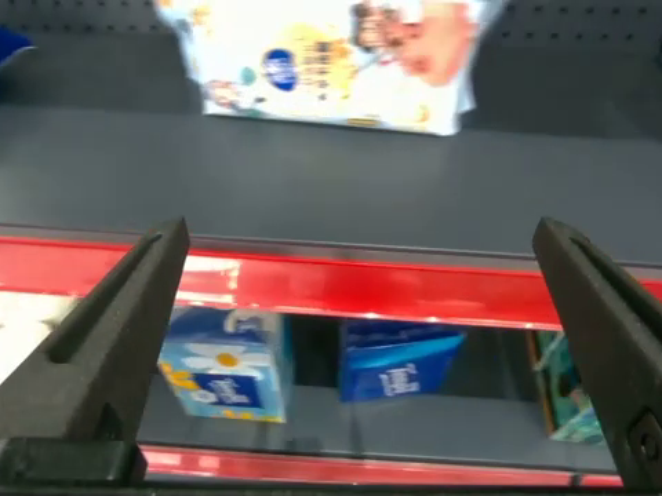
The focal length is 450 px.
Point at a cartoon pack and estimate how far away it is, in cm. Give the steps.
Pixel: (326, 57)
Opposite edges: (188, 68), (469, 68)
Apparent size = 469 - 188 = 281 px
Real size ≈ 21.4 cm
Distance from the camera = focal length · real size / apparent size = 450 · 21.4 / 281 = 34.3 cm
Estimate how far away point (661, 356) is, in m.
0.08
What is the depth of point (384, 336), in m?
0.55
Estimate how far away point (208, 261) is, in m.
0.28
